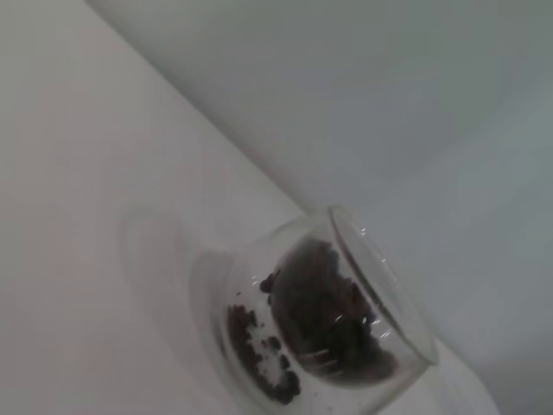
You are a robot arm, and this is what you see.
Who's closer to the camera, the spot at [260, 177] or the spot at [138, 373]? The spot at [138, 373]
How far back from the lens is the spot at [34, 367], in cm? 15.7 centimetres
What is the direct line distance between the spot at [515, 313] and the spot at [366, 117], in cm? 48.6 centimetres
